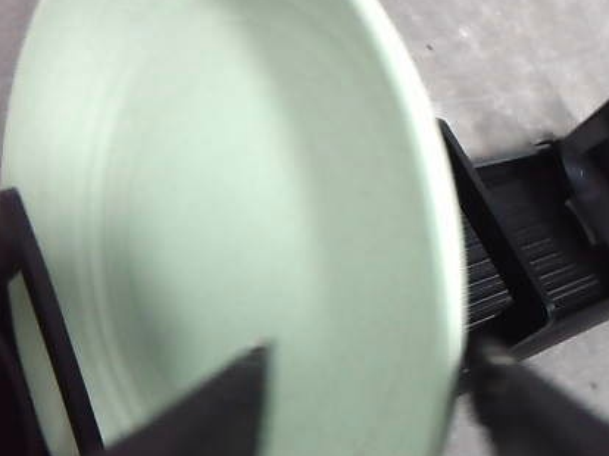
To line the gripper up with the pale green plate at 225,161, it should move 2 in left and 1 in up.
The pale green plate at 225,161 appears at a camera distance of 8 in.
